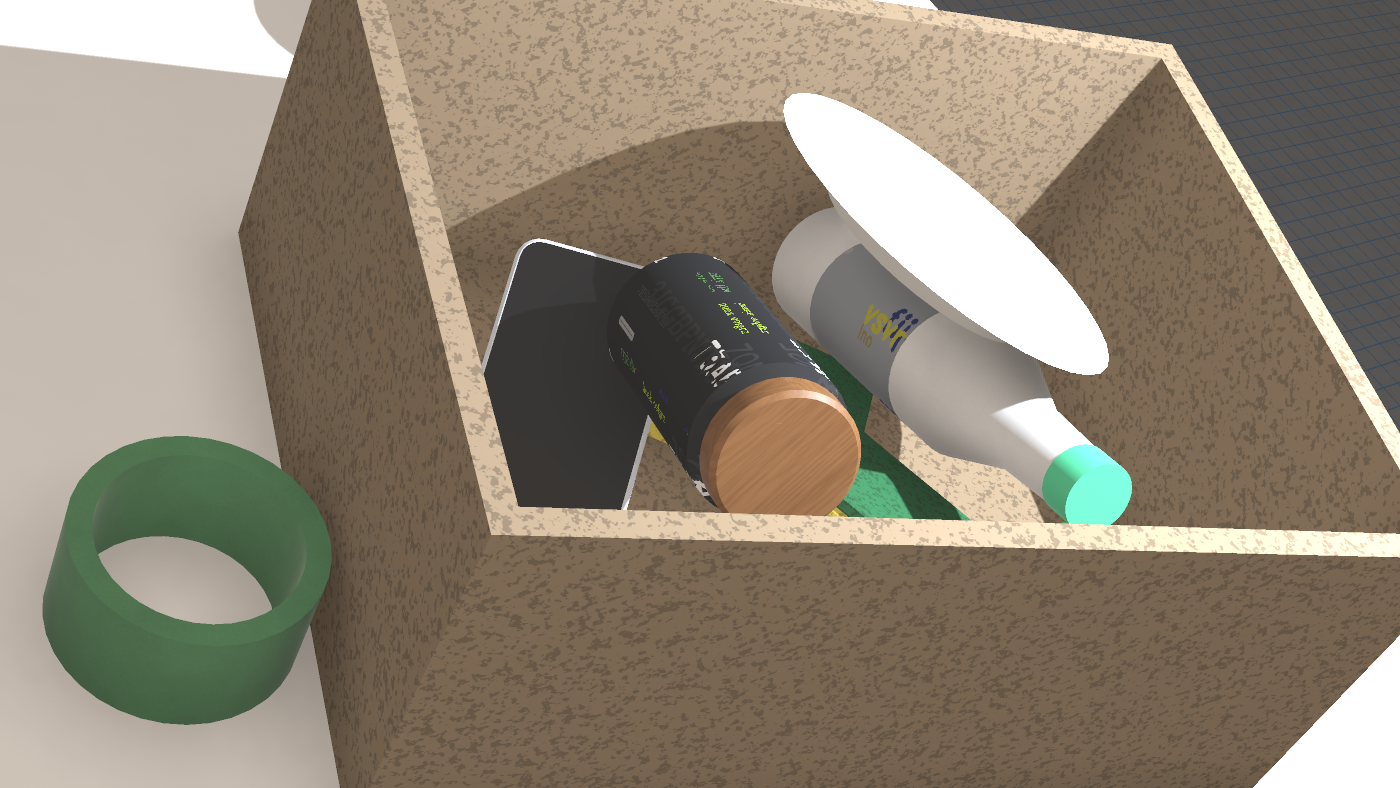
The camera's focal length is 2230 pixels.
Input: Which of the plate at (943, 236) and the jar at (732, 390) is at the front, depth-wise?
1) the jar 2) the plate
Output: 1
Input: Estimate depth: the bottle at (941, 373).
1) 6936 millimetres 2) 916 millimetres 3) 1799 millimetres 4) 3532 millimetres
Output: 2
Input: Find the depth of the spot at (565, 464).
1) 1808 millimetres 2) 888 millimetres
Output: 2
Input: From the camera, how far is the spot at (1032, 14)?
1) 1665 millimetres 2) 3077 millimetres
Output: 2
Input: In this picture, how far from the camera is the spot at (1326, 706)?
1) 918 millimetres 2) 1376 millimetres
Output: 1
